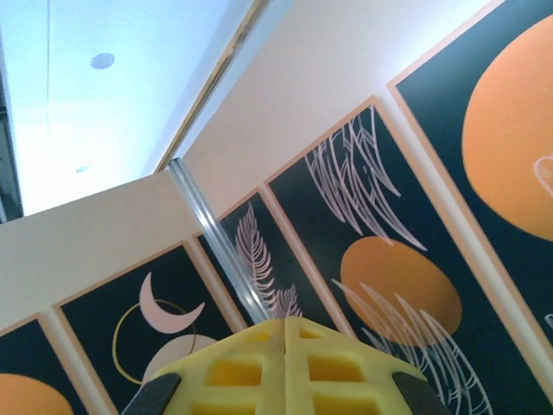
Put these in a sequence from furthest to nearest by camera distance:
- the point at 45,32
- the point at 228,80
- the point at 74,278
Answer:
1. the point at 228,80
2. the point at 45,32
3. the point at 74,278

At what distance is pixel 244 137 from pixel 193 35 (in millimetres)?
1825

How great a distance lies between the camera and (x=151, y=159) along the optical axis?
3.578 m

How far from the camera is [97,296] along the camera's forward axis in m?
0.758

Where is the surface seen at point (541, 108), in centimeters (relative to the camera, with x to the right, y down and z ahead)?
(29.7, -11.5, 37.9)

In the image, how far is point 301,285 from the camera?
80.7cm

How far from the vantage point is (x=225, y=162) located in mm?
826

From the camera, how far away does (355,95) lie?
52.9cm

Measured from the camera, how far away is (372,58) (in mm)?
488

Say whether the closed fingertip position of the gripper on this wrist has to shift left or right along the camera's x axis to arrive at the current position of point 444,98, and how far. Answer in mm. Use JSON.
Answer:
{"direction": "right", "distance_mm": 218}

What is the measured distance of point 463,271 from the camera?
515mm

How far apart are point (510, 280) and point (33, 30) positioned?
211.8 cm

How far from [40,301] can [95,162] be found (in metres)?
2.683

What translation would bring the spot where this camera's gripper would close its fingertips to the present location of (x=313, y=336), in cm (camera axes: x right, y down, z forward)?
(0.7, -0.5, -1.3)

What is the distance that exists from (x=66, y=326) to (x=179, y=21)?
75.69 inches

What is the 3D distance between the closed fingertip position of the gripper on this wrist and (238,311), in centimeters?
87.7

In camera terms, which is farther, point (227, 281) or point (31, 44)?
point (31, 44)

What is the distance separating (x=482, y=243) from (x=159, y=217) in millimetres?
729

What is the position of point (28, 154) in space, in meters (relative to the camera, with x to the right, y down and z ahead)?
(-1.828, -0.418, 2.488)

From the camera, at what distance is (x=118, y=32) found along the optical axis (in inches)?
74.33

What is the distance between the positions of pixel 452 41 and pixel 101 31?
6.503 feet

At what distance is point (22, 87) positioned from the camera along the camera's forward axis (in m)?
1.912

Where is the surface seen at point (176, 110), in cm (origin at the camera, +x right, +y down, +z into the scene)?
(-86.9, -88.0, 297.0)

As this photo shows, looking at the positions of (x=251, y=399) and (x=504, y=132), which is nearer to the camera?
(x=251, y=399)

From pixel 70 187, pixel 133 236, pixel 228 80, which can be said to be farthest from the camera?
pixel 70 187

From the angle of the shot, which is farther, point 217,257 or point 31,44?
point 31,44

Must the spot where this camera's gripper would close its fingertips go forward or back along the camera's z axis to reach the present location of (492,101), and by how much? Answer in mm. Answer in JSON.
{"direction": "forward", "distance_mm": 315}
